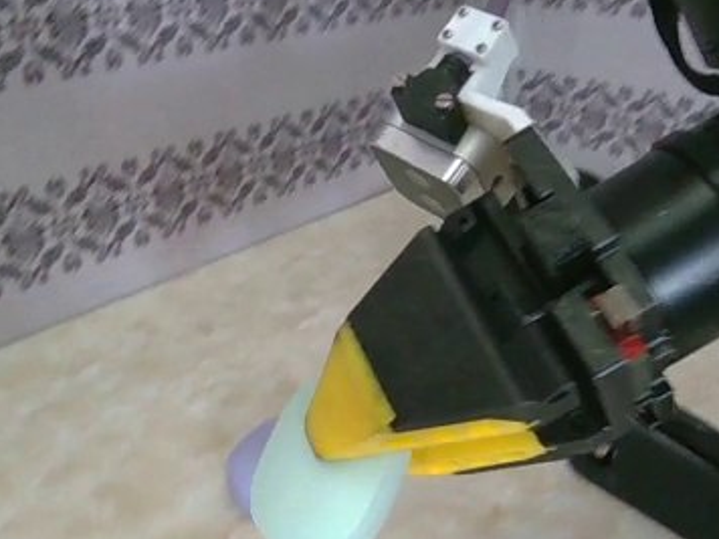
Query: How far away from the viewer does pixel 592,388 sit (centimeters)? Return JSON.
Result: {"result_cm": 19.8}
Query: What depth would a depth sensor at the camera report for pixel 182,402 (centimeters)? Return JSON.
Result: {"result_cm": 49.0}
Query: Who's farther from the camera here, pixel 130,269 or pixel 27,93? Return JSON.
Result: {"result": "pixel 130,269"}
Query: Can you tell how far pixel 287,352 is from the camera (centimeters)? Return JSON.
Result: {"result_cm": 54.2}
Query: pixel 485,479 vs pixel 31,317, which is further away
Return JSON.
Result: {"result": "pixel 31,317"}
